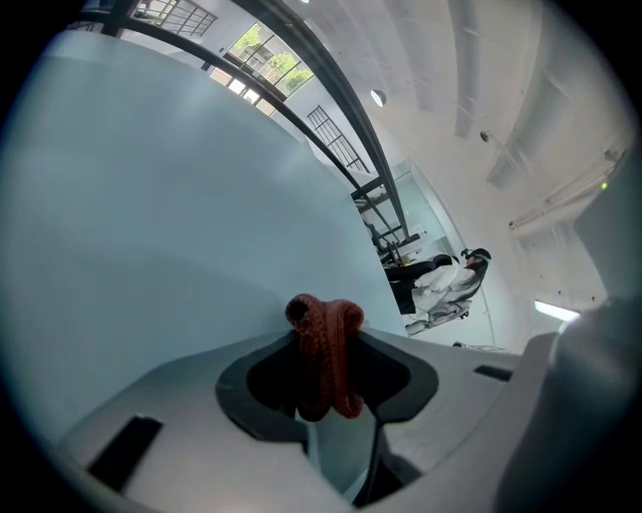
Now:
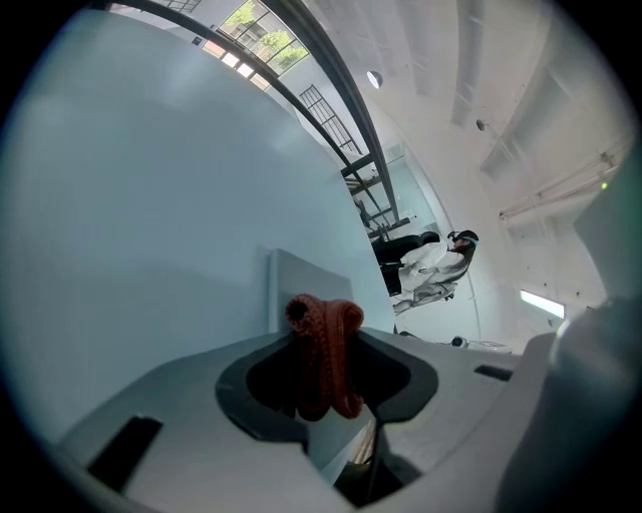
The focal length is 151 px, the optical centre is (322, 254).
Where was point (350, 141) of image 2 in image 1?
[357, 160]
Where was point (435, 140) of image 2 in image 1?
[441, 154]
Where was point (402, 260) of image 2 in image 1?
[416, 283]
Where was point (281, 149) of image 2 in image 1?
[297, 188]
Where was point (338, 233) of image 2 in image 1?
[354, 269]
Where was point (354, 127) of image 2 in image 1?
[360, 145]
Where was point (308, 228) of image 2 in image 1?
[327, 273]
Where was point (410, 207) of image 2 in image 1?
[420, 223]
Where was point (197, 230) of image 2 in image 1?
[229, 305]
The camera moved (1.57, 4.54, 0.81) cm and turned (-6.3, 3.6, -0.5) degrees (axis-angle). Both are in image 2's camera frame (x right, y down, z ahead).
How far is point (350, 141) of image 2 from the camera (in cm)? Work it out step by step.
Same point in image 1: (357, 160)
Lens distortion: too large to triangulate
Depth by eye ≈ 396.4 cm
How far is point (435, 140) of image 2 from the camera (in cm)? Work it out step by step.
Same point in image 1: (441, 154)
Lens distortion: too large to triangulate
Depth by eye ≈ 277.6 cm
